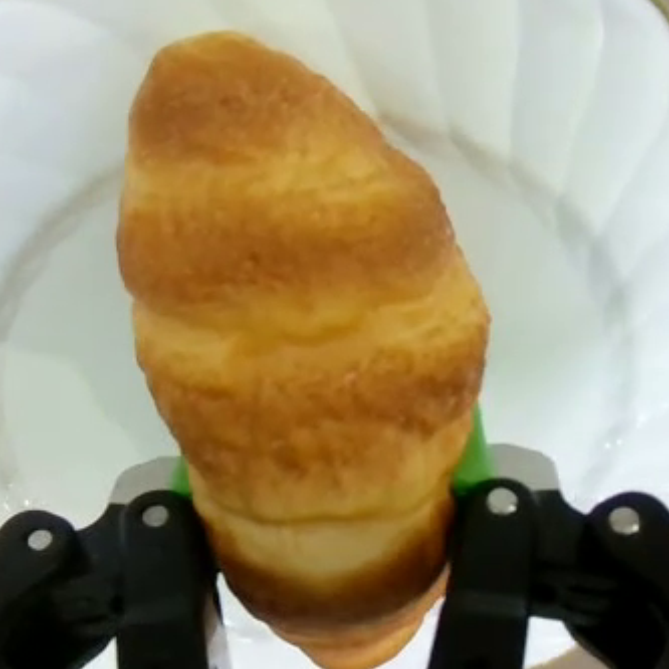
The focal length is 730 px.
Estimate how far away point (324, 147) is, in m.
0.096
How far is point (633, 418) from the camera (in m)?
0.153
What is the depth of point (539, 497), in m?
0.110
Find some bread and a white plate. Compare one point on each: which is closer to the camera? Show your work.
Bread: at (296, 360), depth ≈ 9.2 cm
White plate: at (639, 157), depth ≈ 12.3 cm
Comparison: 9.2 < 12.3
Closer: bread
